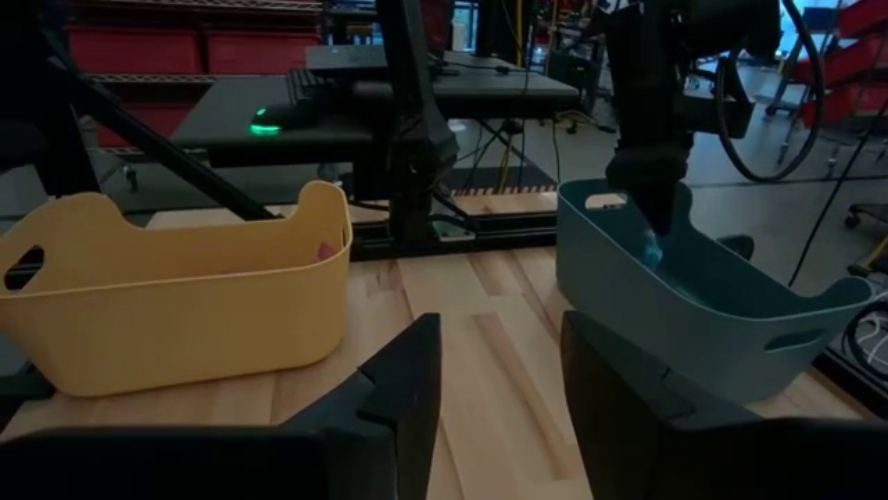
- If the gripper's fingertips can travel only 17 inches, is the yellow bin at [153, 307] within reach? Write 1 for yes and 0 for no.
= 1
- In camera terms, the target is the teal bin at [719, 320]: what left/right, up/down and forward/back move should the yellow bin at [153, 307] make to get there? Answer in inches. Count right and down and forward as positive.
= (16.4, 0.4, 0.0)
